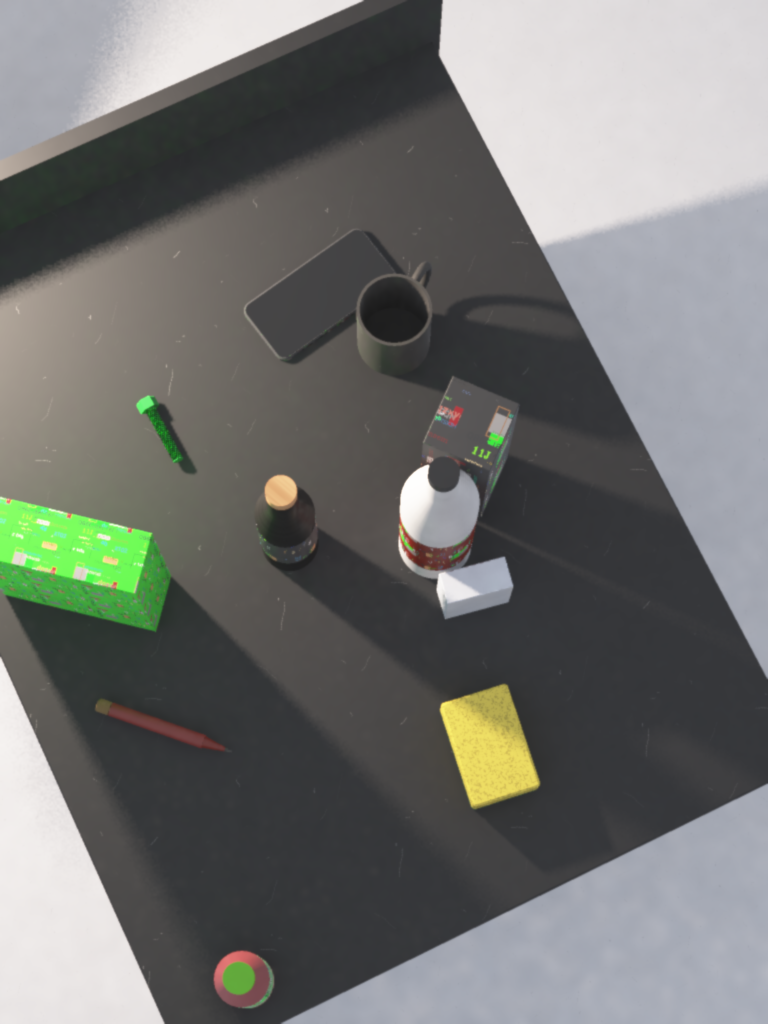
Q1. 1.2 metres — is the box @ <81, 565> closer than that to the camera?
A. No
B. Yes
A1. A. No

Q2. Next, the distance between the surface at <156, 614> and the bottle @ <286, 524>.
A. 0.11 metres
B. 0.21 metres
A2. B. 0.21 metres

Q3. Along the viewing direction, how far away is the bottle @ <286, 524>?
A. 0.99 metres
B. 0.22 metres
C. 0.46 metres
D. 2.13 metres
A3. D. 2.13 metres

